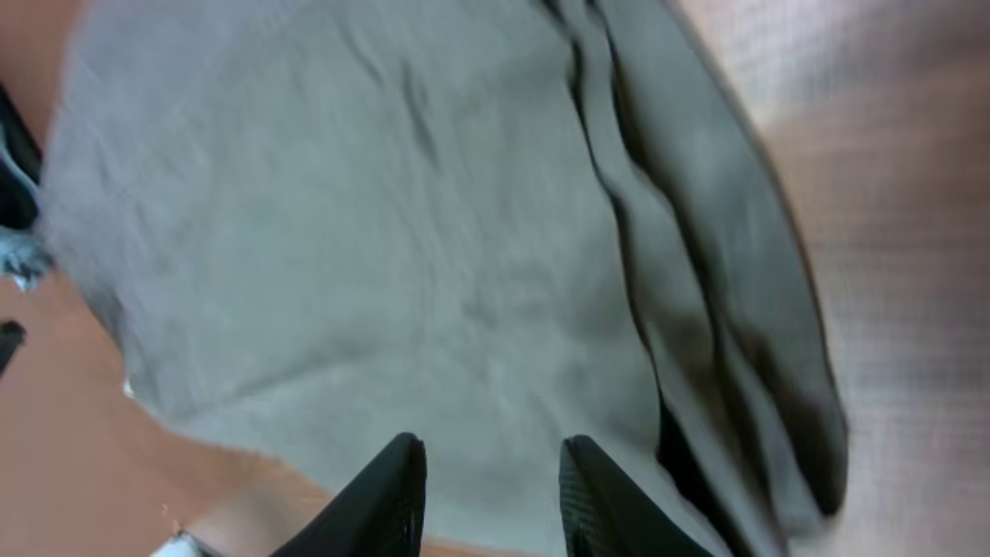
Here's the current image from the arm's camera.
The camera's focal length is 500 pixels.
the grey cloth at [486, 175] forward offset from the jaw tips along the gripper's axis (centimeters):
9.8
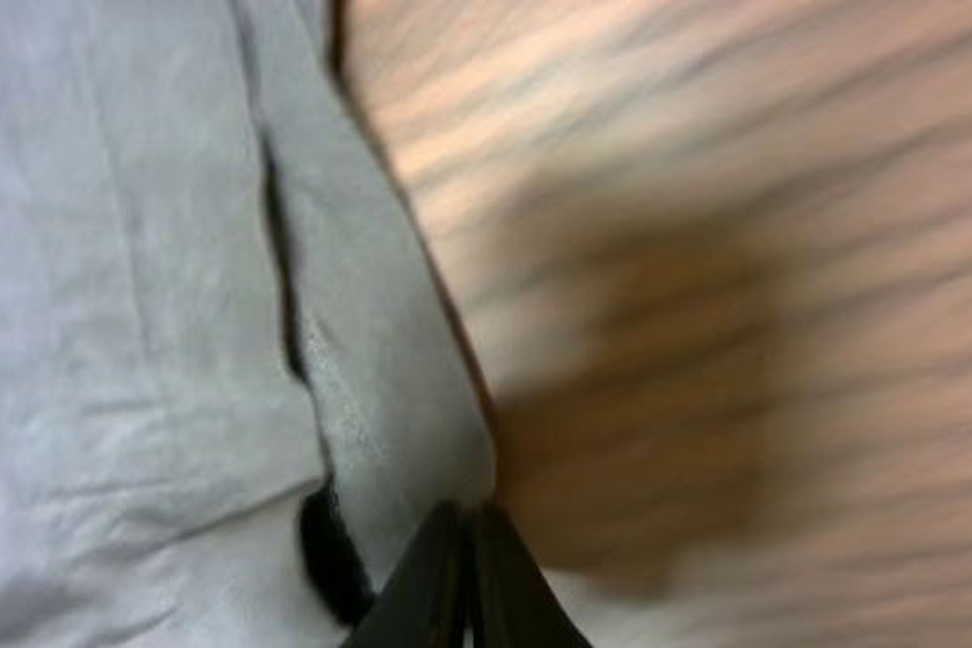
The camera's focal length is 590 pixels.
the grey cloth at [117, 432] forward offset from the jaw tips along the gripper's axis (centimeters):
2.9
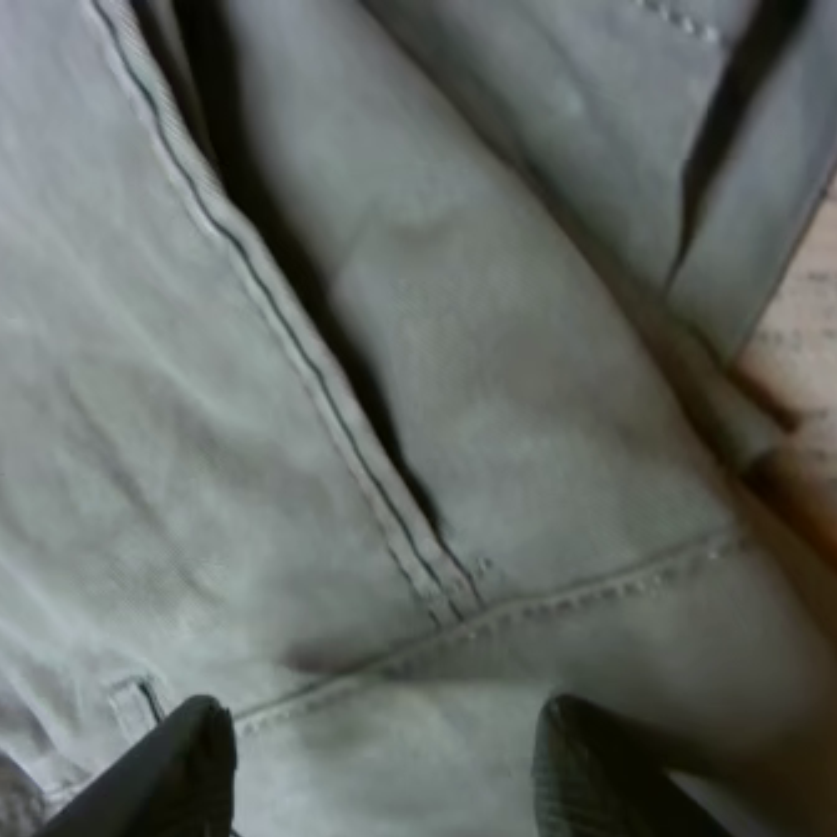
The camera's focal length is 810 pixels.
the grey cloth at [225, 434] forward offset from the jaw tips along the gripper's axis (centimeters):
5.2
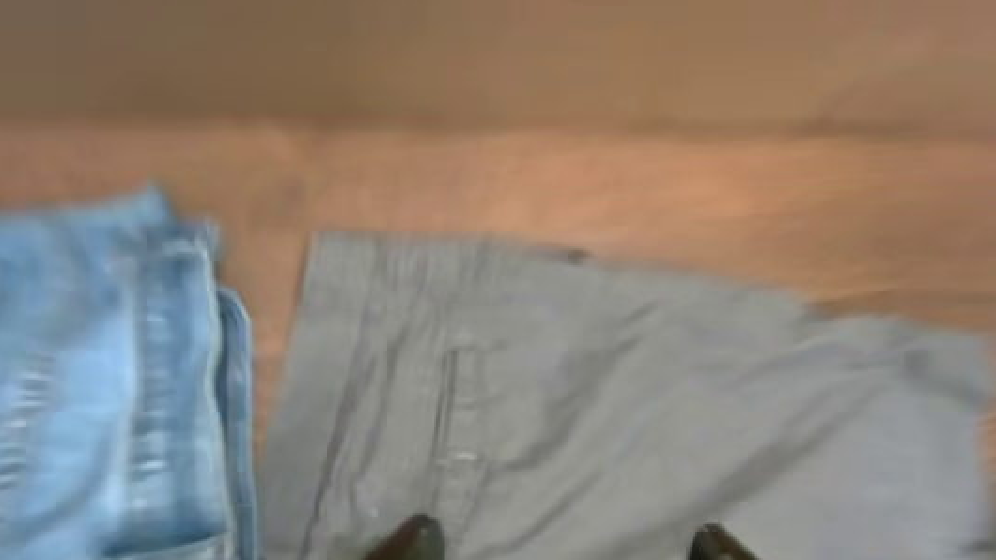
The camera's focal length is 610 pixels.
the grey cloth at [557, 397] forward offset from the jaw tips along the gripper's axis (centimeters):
27.5
